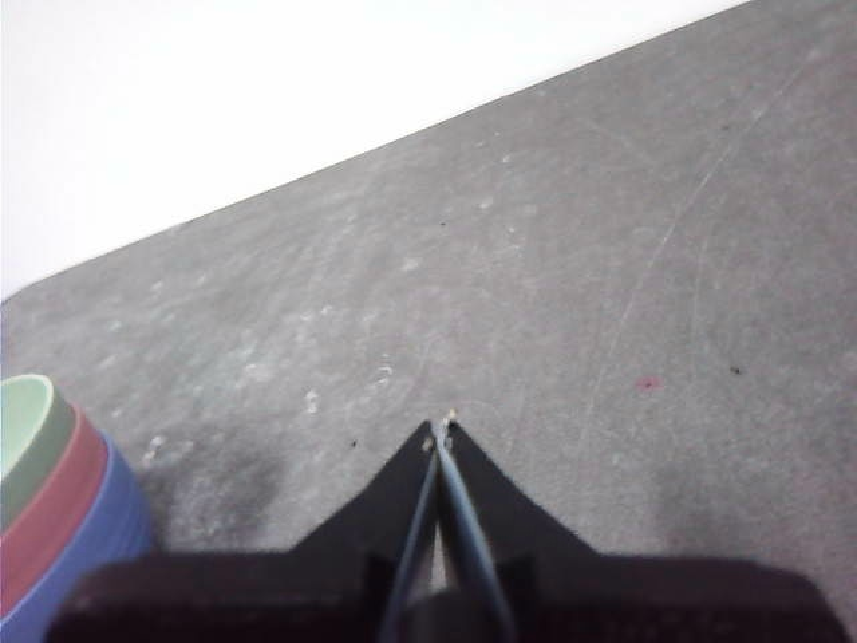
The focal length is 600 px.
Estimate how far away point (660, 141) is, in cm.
46.2
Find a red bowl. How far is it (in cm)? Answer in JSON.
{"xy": [43, 528], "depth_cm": 23.5}
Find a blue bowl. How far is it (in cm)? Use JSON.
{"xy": [114, 532], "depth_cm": 26.3}
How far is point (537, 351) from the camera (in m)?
0.331
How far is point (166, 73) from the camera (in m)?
0.742
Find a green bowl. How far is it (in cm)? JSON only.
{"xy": [36, 427], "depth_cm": 24.6}
